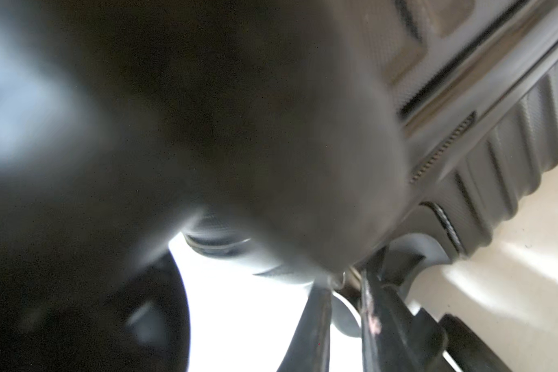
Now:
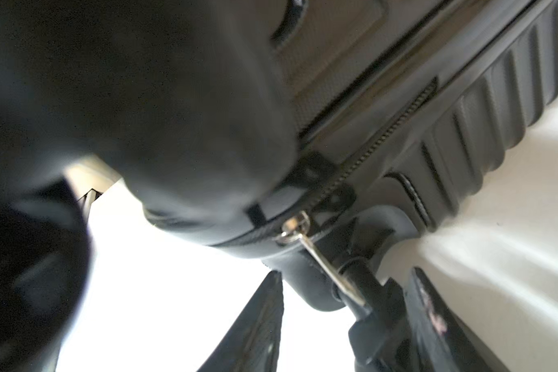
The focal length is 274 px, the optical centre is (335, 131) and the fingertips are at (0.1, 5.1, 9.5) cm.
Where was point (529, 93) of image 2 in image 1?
out of view
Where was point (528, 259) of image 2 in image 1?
out of view
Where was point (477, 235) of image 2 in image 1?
[509, 261]
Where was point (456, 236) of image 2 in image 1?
[489, 262]
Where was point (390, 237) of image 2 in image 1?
[420, 262]
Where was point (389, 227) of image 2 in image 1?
[420, 253]
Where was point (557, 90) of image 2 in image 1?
out of view
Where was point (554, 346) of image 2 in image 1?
out of view
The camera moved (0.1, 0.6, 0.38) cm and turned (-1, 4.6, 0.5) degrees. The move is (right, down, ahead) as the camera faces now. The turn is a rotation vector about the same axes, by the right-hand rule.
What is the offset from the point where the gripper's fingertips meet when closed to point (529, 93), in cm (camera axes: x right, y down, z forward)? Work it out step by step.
Same point in image 1: out of view, so can't triangulate
Depth ≈ 15.0 cm
Right of the camera ≈ 10.6 cm
Down from the camera ≈ -1.9 cm
From the fingertips = (right, down, depth) − fingertips = (10.6, -1.9, 15.0) − (0.1, 5.1, 9.5) = (10.5, -7.0, 5.5) cm
If I closed now, would that point be between the fingertips? no
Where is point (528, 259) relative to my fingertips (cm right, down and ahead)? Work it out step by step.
Same point in image 1: out of view, so can't triangulate
Depth ≈ 13.8 cm
Right of the camera ≈ 9.7 cm
Down from the camera ≈ 6.0 cm
From the fingertips = (right, down, depth) − fingertips = (9.7, 6.0, 13.8) − (0.1, 5.1, 9.5) = (9.6, 0.9, 4.3) cm
If I closed now, would that point be between the fingertips? no
